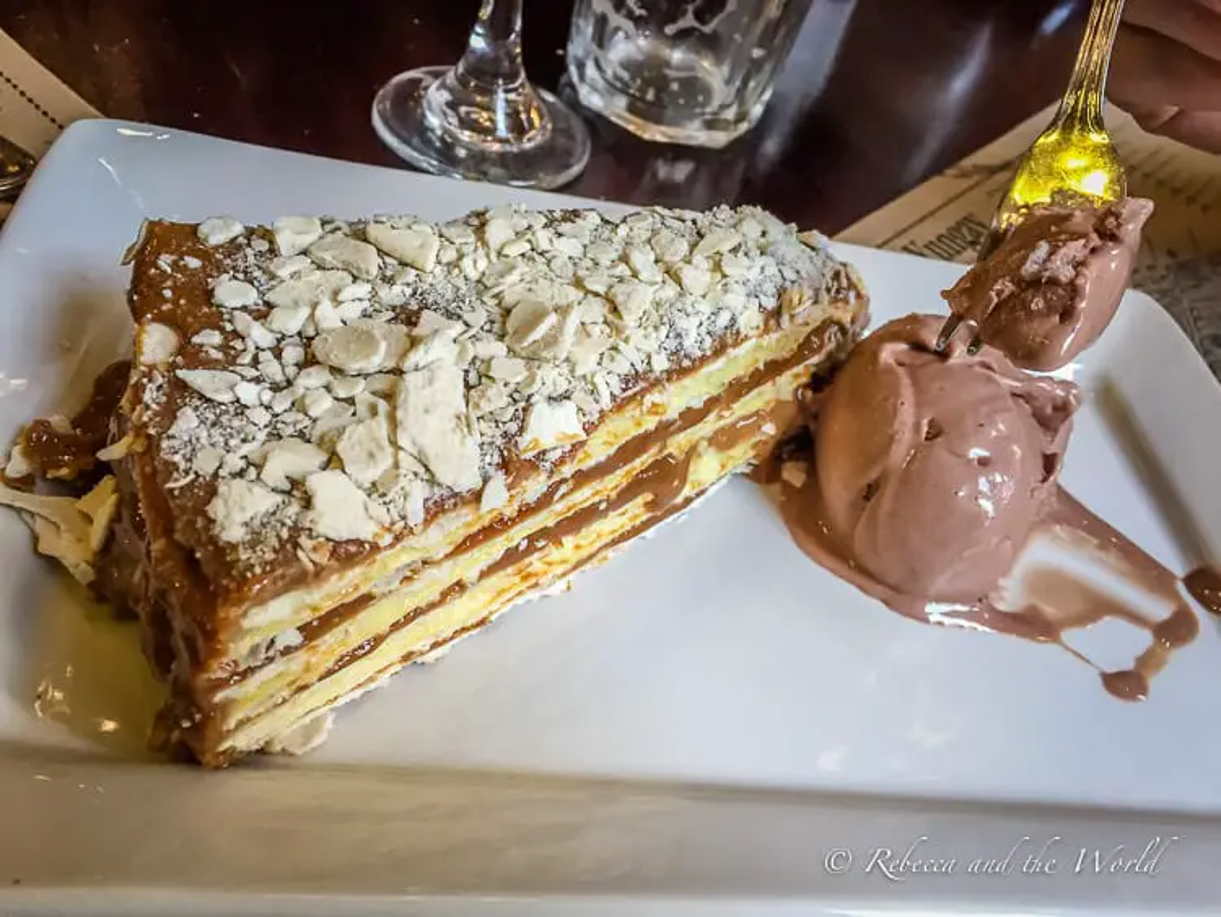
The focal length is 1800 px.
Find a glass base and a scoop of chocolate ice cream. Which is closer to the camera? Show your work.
Glass base: pixel (468, 150), depth ≈ 47.0 cm
Scoop of chocolate ice cream: pixel (936, 461), depth ≈ 39.4 cm
Depths: 39.4 < 47.0
Closer to the camera: scoop of chocolate ice cream
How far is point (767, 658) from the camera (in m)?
0.381
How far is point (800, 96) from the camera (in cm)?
54.8
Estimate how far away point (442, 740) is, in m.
0.346
